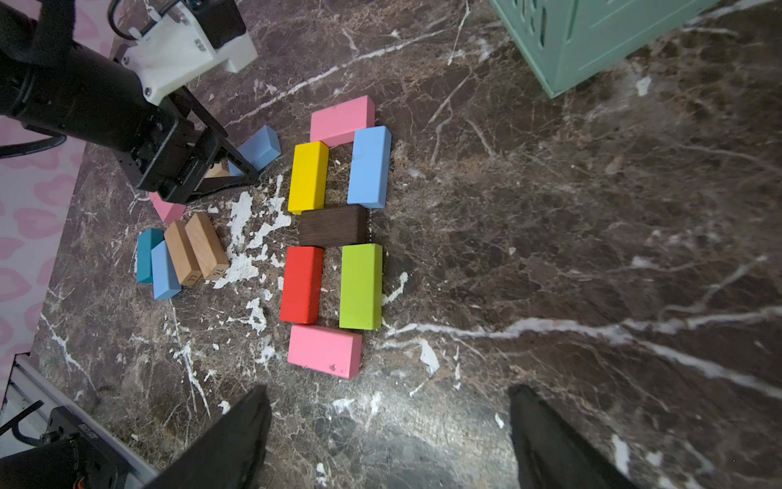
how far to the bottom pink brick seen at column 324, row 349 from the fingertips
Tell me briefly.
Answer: 131 millimetres in a straight line.
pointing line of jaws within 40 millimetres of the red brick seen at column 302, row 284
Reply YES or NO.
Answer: NO
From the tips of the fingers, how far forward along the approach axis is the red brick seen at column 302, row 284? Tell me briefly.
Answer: Roughly 131 millimetres ahead of the tips.
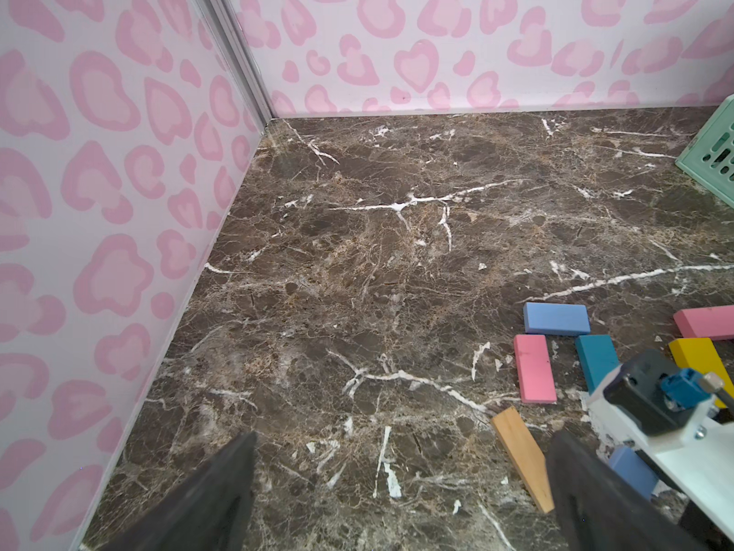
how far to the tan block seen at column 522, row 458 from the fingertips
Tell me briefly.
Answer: 222 millimetres in a straight line.
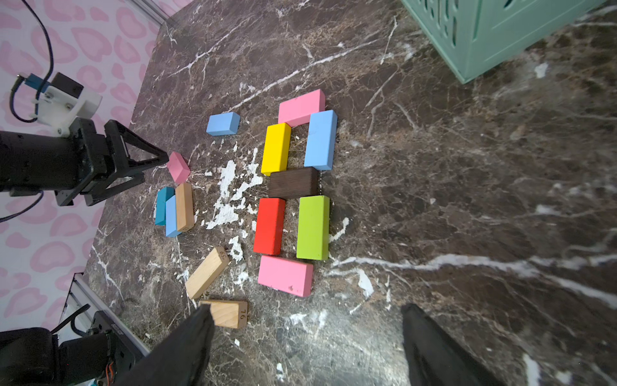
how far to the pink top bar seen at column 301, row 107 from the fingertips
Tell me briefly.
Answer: 225 millimetres in a straight line.
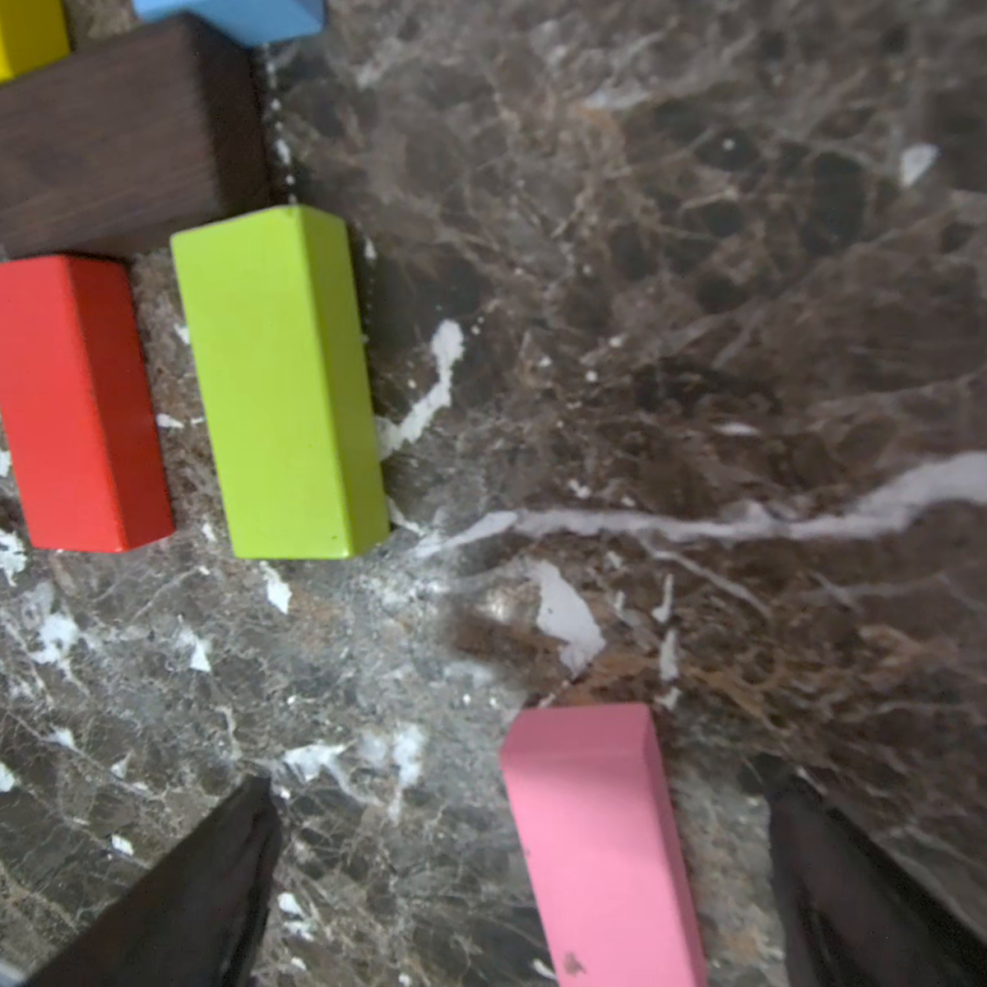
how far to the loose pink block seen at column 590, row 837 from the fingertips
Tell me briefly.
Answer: 20 millimetres in a straight line.
